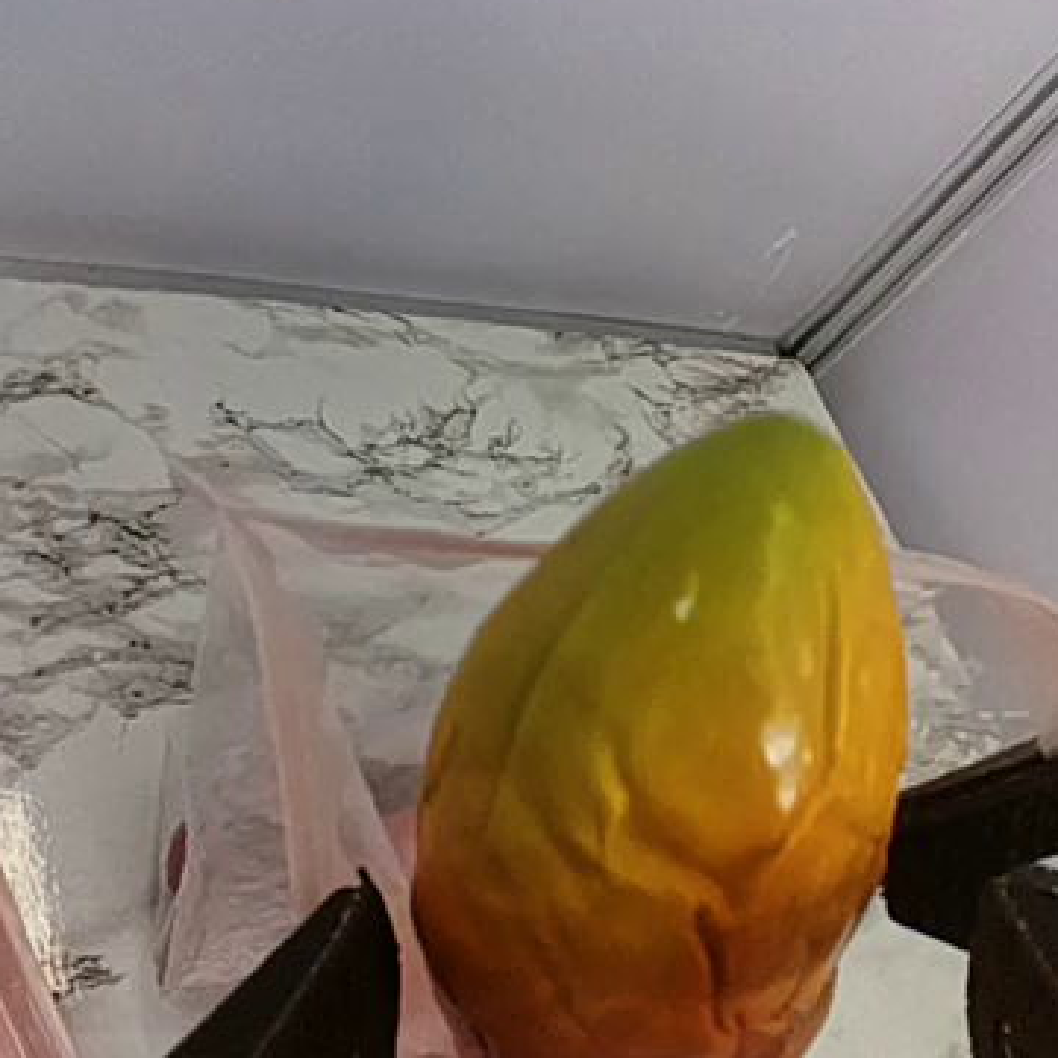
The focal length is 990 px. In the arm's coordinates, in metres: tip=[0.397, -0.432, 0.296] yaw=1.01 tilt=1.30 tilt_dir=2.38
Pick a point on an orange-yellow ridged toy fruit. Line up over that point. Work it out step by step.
Orange-yellow ridged toy fruit: at (665, 783)
Where the gripper would land: (680, 937)
Error right in the picture ≈ -0.019 m
Error up in the picture ≈ 0.004 m
Picture right, in the arm's axes = (cos(yaw), sin(yaw)) = (cos(1.01), sin(1.01)) = (0.532, 0.847)
Picture up, in the arm's axes = (-sin(yaw), cos(yaw)) = (-0.847, 0.532)
Move = error right × picture right + error up × picture up = -0.019 × (0.532, 0.847) + 0.004 × (-0.847, 0.532) = (-0.013, -0.014) m
New position = tip + move = (0.397, -0.432) + (-0.013, -0.014) = (0.384, -0.446) m
Length of the move = √((-0.013)² + (-0.014)²) = 0.019 m
Lined up before moving (within 0.02 m)? 0.019 < 0.02, so yes
